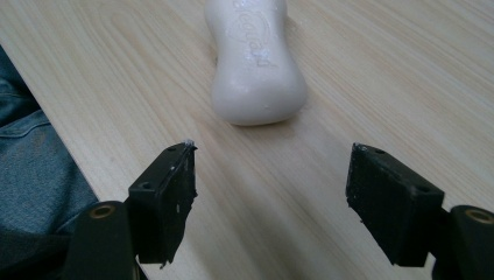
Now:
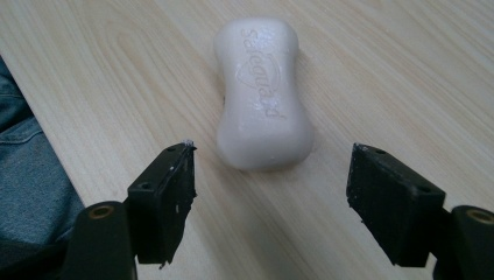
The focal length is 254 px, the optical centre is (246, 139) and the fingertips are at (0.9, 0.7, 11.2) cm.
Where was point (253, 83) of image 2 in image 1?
[243, 38]
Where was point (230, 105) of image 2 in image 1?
[222, 61]
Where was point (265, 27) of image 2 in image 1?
out of view
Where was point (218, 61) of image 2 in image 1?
[209, 29]
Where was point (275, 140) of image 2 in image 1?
[268, 88]
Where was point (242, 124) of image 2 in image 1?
[235, 74]
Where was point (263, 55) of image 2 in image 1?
[252, 13]
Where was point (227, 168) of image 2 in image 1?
[223, 128]
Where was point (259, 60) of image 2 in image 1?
[248, 17]
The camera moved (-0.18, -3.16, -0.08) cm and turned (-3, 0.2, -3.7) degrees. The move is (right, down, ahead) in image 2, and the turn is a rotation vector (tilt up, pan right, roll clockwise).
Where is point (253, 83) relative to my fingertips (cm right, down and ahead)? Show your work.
In image 1: (243, 38)
Lens distortion: small
Corrected for the turn = (243, 38) rotated by (3, -0.2, 3.7) degrees = (249, 22)
Parallax in y = 22 − 83 = -61 px
Pixels from centre = 22 − 139 = -117 px
Depth = (focal length × move down − pixels from centre × move ahead) ÷ parallax = (254 × (-3.16) − (-117) × (-0.08)) ÷ (-61) = (-802.64 − 9.36) ÷ (-61) = -812 ÷ (-61) = 13.3 cm
Right of the camera = (x − centre x) × depth ÷ focal length = (253 − 246) × 13.3 ÷ 254 = 0.4 cm
Down from the camera = (y − centre y) × depth ÷ focal length = (83 − 139) × 13.3 ÷ 254 = -2.9 cm
From the fingertips = (right, down, depth) − fingertips = (0.4, -2.9, 13.3) − (0.9, 0.7, 11.2) = (-0.5, -3.6, 2.1) cm
Between the fingers? no
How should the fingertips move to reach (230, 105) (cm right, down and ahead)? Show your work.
In image 1: (222, 61)
Lens distortion: small
Corrected for the turn = (222, 61) rotated by (3, -0.2, 3.7) degrees = (226, 45)
Parallax in y = 45 − 105 = -60 px
Pixels from centre = 45 − 139 = -94 px
Depth = (focal length × move down − pixels from centre × move ahead) ÷ parallax = (254 × (-3.16) − (-94) × (-0.08)) ÷ (-60) = (-802.64 − 7.52) ÷ (-60) = -810.16 ÷ (-60) = 13.5 cm
Right of the camera = (x − centre x) × depth ÷ focal length = (230 − 246) × 13.5 ÷ 254 = -0.9 cm
Down from the camera = (y − centre y) × depth ÷ focal length = (105 − 139) × 13.5 ÷ 254 = -1.8 cm
From the fingertips = (right, down, depth) − fingertips = (-0.9, -1.8, 13.5) − (0.9, 0.7, 11.2) = (-1.8, -2.5, 2.3) cm
Between the fingers? no
